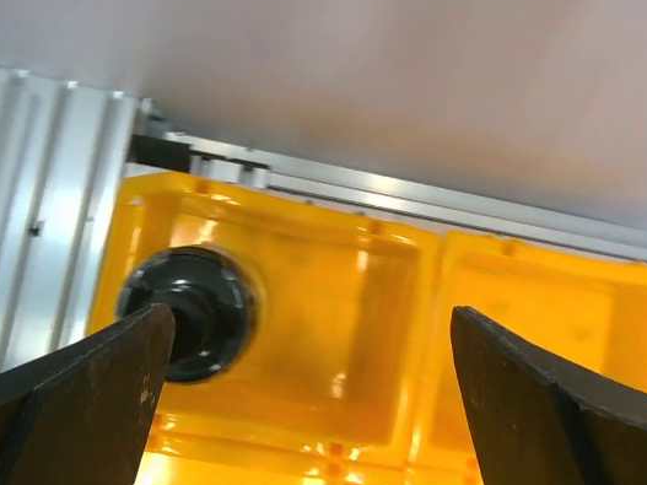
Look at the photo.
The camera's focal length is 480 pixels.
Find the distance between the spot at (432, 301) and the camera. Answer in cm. 24 centimetres
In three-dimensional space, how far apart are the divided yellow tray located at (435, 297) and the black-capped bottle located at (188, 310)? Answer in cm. 13 centimetres
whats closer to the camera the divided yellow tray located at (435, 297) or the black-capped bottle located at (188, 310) the black-capped bottle
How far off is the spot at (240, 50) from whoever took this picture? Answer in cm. 21 centimetres
